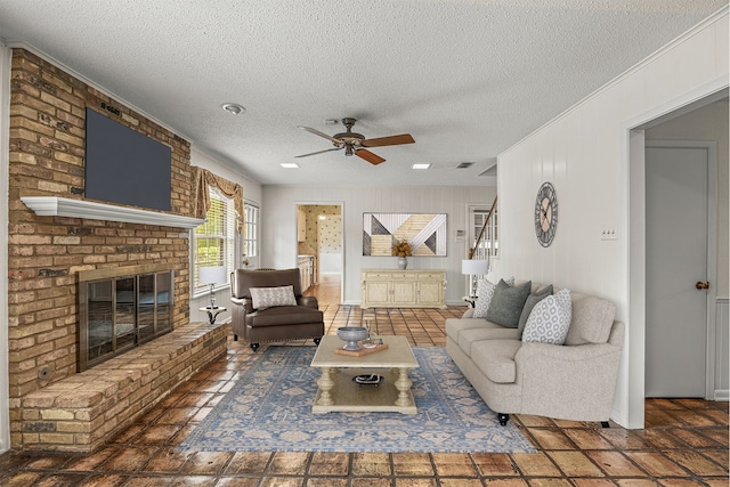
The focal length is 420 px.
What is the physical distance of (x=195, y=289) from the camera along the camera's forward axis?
210 inches

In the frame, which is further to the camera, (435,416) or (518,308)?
(518,308)

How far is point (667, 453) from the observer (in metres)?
2.52

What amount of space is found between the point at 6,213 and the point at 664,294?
4.58 metres

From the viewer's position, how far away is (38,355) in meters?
2.61

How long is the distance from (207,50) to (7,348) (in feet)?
6.97

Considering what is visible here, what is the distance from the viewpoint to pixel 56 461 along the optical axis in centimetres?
240

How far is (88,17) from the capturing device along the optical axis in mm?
2203

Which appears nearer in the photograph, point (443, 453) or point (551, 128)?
point (443, 453)

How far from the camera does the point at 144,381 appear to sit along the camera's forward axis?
120 inches

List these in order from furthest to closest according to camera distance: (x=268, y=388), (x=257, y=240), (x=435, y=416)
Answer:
(x=257, y=240) → (x=268, y=388) → (x=435, y=416)

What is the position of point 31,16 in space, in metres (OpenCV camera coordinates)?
(-1.74, -1.18, 2.19)

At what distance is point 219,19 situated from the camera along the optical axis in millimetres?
2219

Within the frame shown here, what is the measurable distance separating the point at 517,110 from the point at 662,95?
1.23 meters

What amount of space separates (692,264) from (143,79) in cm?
439

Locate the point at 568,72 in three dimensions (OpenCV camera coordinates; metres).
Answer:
(1.40, -1.17, 2.88)

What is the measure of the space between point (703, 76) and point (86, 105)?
3938 millimetres

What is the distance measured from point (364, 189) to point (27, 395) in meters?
6.57

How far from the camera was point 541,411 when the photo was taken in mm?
2859

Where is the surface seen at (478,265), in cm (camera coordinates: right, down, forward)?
(147, 28, 546)

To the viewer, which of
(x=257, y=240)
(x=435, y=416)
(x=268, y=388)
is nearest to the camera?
(x=435, y=416)

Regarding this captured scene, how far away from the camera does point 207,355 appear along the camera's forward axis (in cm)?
415
